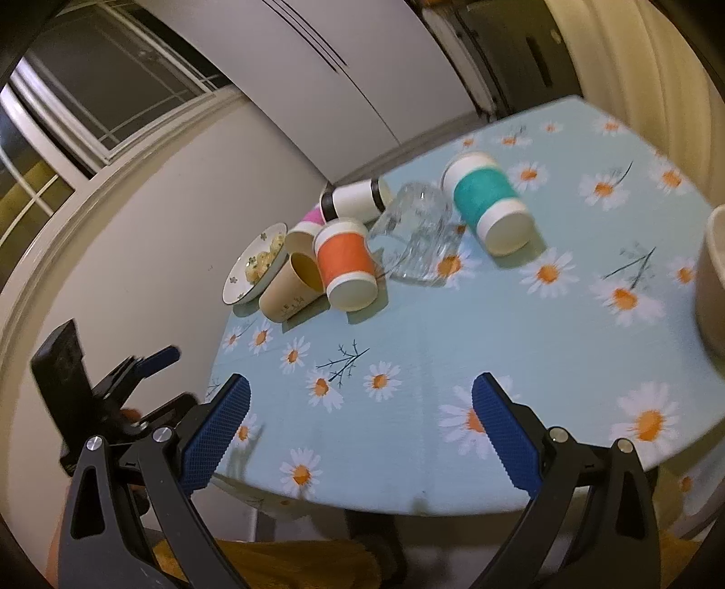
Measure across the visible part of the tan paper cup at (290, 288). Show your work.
Actual size ≈ 5.9 cm
Opposite edges: (274, 277), (310, 303)
Apparent size = √((310 - 274)² + (303 - 277)²) = 44 px
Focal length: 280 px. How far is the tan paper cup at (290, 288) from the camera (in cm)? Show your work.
Depth = focal length × actual size / apparent size = 280 × 5.9 / 44 = 37.5 cm
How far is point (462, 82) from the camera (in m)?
1.068
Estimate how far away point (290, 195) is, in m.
1.348
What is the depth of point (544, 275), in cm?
20.4
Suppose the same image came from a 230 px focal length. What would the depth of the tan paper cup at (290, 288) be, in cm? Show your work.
Depth = focal length × actual size / apparent size = 230 × 5.9 / 44 = 30.8 cm
